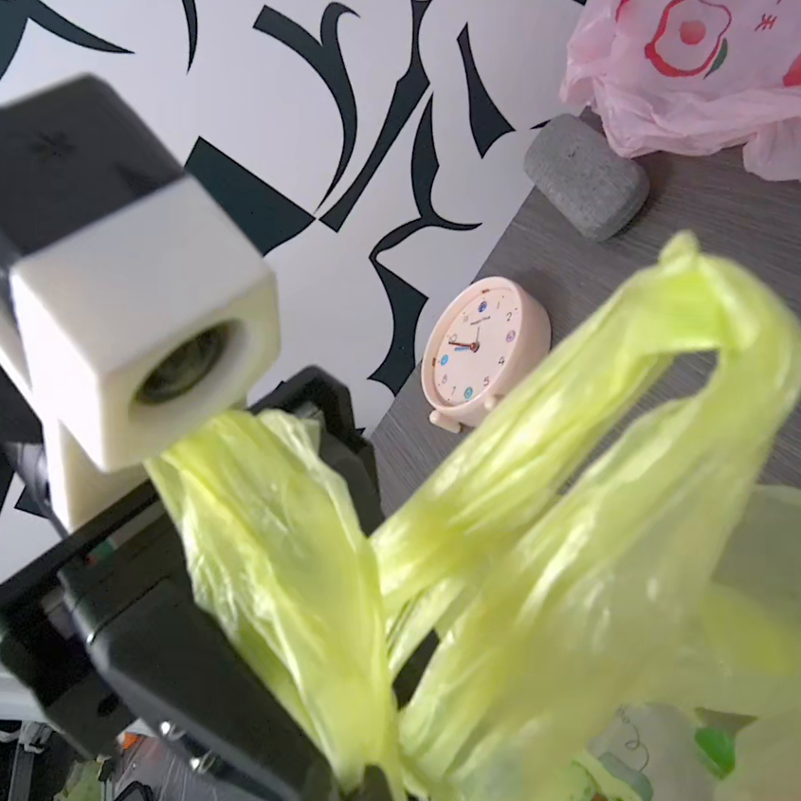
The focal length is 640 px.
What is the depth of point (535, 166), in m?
0.578
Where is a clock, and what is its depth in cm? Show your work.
Pixel: (492, 333)
Edge pixels: (427, 399), (531, 297)
Size in pixels = √((531 − 427)² + (399 − 297)²) = 146 px
Real size ≈ 12.6 cm
Depth = focal length × real size ÷ size in pixels = 640 × 12.6 ÷ 146 = 55.2 cm
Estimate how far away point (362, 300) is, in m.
0.706
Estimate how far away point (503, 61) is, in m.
0.631
